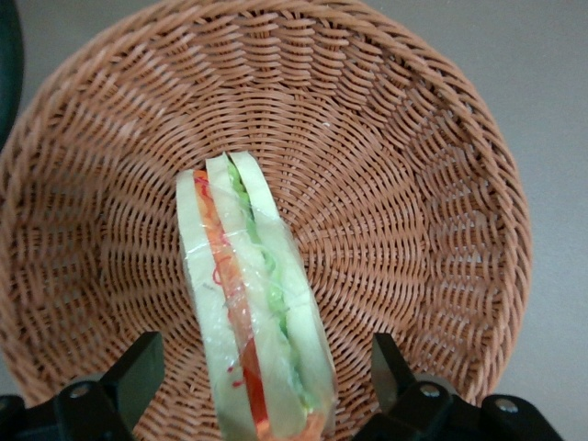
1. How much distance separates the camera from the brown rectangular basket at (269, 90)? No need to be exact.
Not found.
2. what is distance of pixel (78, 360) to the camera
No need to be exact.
Around 21 centimetres.
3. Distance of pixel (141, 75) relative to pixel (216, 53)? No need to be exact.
Around 4 centimetres.
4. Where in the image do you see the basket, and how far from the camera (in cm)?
(412, 211), 23 centimetres
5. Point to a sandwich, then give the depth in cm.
(248, 302), 15 centimetres
